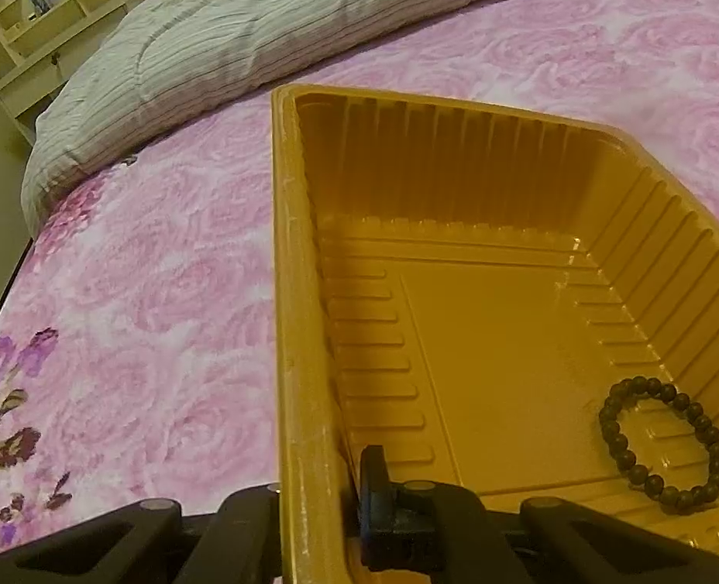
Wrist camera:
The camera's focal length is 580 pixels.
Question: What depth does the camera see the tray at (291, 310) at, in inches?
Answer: about 5.8 inches

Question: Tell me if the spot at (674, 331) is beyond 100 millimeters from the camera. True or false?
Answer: true

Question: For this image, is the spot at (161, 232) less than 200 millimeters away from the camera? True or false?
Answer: false

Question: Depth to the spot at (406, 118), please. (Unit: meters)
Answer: about 0.282 meters

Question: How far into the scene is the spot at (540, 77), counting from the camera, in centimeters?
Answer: about 49.5 centimeters

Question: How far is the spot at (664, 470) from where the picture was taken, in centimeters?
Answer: about 19.6 centimeters

